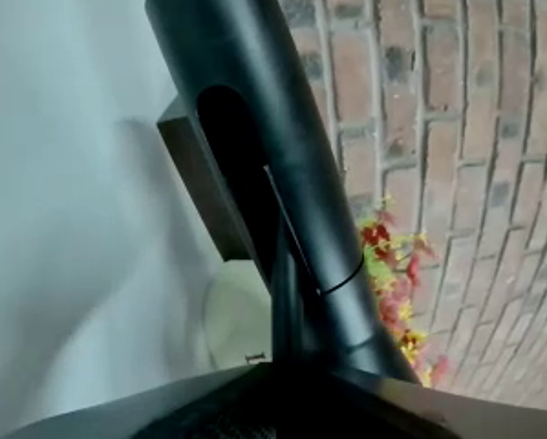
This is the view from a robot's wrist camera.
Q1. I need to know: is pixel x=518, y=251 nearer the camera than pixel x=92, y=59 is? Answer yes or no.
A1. No.

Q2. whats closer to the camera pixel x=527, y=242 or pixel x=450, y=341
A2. Pixel x=527, y=242.

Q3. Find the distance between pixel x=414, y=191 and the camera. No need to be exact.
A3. About 37 cm.

